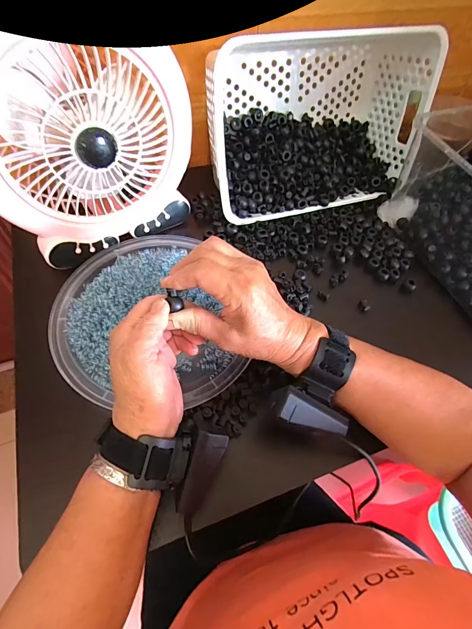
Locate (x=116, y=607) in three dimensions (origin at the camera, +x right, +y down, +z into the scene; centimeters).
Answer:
(-8.4, 20.7, 23.1)

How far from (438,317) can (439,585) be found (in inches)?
12.45

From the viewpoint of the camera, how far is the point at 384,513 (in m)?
0.605

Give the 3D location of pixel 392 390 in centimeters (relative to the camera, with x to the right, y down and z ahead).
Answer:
(13.9, 6.8, 29.1)

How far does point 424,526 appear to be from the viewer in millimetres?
552

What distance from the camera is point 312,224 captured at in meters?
0.492

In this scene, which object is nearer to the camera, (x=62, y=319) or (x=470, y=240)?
(x=62, y=319)

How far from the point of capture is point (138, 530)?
0.803 feet

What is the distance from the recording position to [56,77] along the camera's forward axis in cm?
29.2

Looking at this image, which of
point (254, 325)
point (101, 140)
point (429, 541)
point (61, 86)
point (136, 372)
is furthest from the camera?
point (429, 541)

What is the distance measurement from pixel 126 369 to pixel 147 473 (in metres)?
0.075

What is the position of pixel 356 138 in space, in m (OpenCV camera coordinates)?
(0.205, -0.298, 0.554)

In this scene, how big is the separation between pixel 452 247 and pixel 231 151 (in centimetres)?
34.6

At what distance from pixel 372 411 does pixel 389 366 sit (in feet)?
0.142

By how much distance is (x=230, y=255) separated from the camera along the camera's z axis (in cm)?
27.5

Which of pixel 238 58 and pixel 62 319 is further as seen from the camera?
pixel 238 58

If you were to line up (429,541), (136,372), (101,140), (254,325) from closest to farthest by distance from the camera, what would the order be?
(136,372) → (254,325) → (101,140) → (429,541)

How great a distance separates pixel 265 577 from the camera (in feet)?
1.047

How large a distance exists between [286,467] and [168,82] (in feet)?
1.424

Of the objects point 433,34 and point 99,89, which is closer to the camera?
point 99,89

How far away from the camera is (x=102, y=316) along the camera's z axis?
1.215 feet

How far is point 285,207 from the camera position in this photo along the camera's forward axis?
484mm

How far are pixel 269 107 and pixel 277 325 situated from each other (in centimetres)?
38.8
